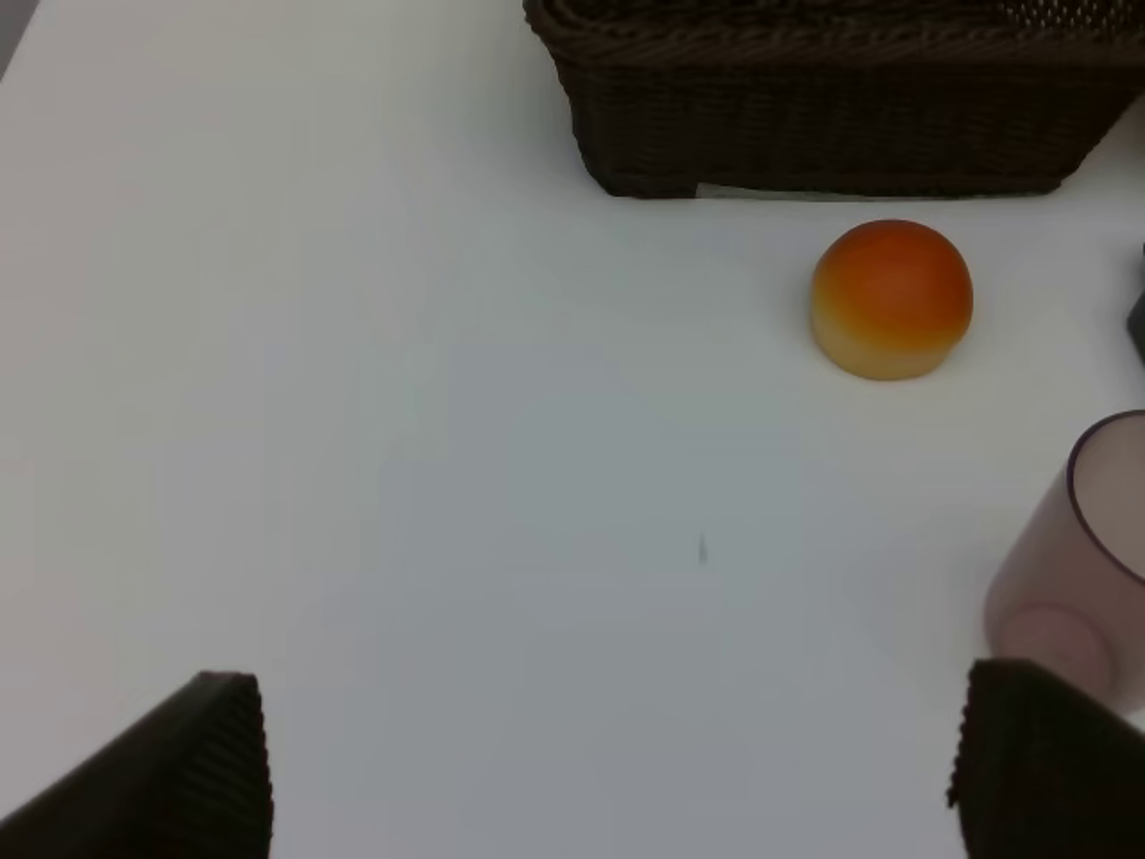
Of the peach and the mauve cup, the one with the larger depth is the peach.
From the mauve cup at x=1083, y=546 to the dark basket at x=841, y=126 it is 23.8 cm.
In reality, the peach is 6.5 cm wide.
